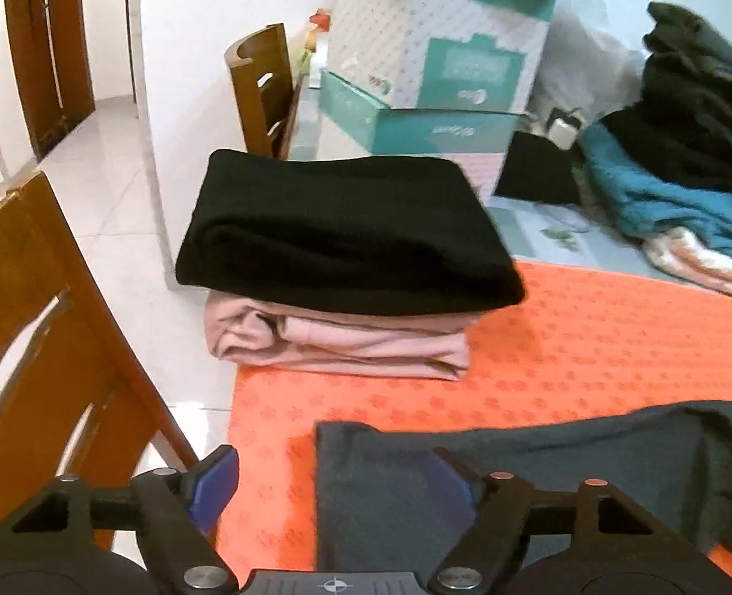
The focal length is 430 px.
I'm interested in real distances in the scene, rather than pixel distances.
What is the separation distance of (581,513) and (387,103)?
0.32 meters

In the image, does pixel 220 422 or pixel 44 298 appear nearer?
pixel 44 298

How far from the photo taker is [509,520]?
0.07 m

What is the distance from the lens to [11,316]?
0.25m

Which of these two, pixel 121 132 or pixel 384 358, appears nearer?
pixel 384 358

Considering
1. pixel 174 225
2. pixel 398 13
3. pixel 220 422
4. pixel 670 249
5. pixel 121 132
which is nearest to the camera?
pixel 398 13

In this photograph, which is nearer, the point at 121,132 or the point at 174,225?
the point at 174,225

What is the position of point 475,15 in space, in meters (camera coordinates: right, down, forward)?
(0.089, -0.226, 0.283)

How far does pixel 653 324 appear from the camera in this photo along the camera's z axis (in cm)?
42.6

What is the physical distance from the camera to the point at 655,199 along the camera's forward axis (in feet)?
1.62

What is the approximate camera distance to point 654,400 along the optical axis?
1.127ft

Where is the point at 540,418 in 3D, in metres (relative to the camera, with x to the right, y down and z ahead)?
(0.139, 0.091, 0.311)

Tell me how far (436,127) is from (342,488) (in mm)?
296

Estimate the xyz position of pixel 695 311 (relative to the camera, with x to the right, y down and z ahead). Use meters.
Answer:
(0.457, 0.003, 0.470)

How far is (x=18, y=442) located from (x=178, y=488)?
28.8 cm

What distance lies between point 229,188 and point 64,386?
23.7cm

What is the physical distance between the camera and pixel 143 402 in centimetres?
42.2

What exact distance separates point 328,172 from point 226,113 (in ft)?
2.79

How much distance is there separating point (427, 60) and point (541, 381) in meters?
0.28

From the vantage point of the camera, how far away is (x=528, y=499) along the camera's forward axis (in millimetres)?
84

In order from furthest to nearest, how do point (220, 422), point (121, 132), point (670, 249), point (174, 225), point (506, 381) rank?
point (121, 132), point (174, 225), point (220, 422), point (670, 249), point (506, 381)

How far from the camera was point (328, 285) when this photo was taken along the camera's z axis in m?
0.27

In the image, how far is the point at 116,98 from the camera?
2735 millimetres
